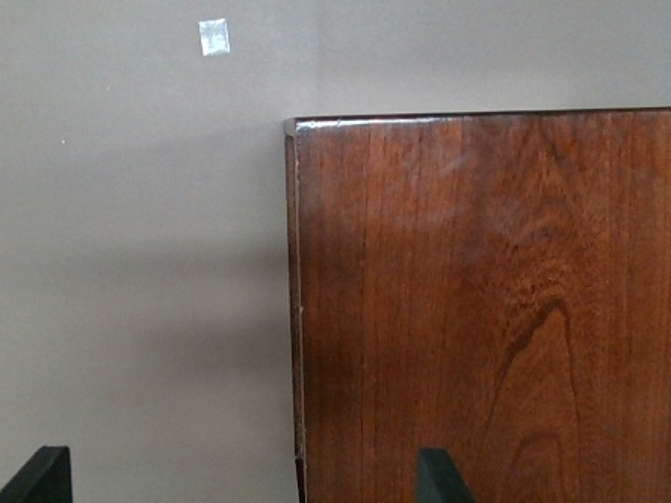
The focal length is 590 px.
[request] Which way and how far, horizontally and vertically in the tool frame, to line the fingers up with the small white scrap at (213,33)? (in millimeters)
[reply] Left 50 millimeters, then up 213 millimeters
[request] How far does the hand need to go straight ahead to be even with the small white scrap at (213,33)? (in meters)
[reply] 0.372 meters
